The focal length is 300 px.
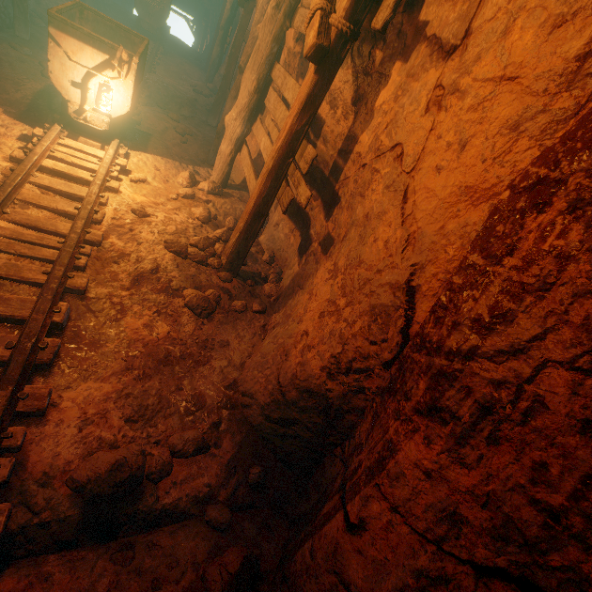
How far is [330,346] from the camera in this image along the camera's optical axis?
242 centimetres

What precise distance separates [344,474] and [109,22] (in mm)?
7090

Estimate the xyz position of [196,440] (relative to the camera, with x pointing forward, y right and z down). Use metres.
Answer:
(2.40, -0.79, 1.15)

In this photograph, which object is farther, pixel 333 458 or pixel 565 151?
pixel 333 458

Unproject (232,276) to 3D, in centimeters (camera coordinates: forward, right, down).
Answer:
(411, -87, -26)

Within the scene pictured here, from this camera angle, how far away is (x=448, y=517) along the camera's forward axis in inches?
56.0

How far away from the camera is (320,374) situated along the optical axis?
7.90 ft

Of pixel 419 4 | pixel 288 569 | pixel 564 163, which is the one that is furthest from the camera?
pixel 419 4

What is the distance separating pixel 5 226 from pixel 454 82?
4200 millimetres

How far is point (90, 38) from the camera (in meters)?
3.89

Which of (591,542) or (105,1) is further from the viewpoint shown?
(105,1)

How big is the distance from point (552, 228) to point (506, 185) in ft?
1.36

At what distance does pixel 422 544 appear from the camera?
1449 mm

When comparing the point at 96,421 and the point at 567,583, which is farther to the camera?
the point at 96,421

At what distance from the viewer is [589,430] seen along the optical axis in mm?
1119

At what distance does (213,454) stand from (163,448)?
1.29ft

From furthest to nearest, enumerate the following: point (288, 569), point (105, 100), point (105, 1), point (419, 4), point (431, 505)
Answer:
point (105, 1)
point (105, 100)
point (419, 4)
point (288, 569)
point (431, 505)

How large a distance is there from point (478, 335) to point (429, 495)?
81 centimetres

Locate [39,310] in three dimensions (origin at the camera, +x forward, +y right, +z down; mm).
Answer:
(2497, -2133, 120)

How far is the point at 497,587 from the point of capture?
126cm

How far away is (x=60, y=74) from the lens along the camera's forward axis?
13.4 ft

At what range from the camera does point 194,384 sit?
2903 mm

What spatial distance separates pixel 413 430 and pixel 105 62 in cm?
566
